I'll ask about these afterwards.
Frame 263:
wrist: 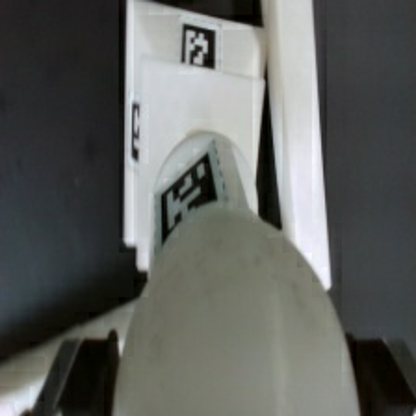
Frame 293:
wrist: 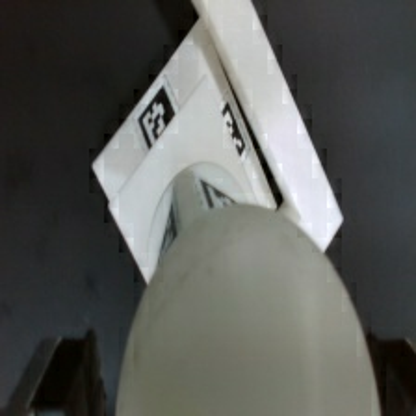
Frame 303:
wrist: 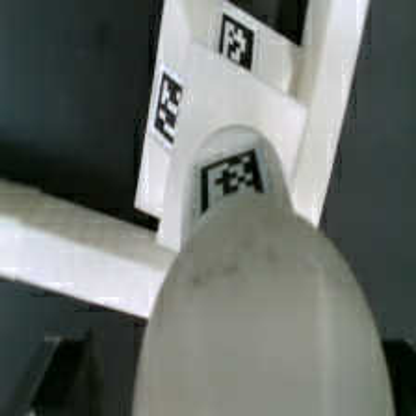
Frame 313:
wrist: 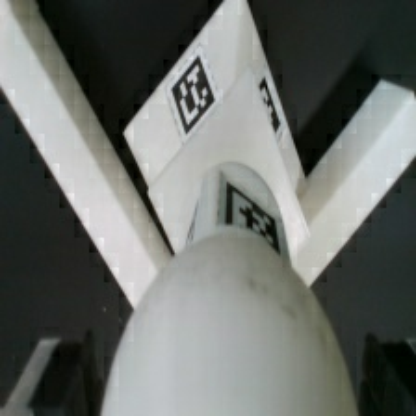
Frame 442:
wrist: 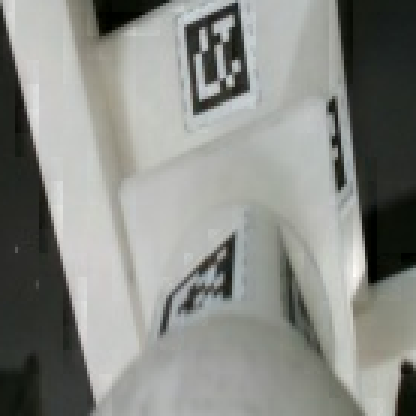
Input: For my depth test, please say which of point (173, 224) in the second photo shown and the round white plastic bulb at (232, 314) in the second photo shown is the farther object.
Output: point (173, 224) in the second photo shown
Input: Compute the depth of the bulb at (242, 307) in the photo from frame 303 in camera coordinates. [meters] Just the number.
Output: 0.054
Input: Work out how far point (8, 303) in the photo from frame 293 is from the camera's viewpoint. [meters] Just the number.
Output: 0.190
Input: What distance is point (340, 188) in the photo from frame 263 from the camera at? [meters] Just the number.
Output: 0.212
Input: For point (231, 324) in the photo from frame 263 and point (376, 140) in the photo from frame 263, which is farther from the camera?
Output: point (376, 140) in the photo from frame 263
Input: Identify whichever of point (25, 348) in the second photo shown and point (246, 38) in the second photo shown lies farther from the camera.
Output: point (25, 348) in the second photo shown
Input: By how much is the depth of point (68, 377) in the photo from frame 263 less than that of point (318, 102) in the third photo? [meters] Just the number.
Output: 0.084
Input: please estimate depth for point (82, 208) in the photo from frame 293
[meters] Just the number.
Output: 0.188
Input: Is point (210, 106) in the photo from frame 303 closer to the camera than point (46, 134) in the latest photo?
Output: yes
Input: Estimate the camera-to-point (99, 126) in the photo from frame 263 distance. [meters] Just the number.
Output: 0.188
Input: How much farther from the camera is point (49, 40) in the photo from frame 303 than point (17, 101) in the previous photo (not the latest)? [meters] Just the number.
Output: 0.024
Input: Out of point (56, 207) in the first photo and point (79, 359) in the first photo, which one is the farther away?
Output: point (56, 207) in the first photo
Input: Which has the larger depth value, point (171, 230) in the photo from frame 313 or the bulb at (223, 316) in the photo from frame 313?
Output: point (171, 230) in the photo from frame 313
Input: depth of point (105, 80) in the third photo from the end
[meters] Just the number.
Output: 0.179
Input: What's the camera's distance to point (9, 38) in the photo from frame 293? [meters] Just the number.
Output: 0.172
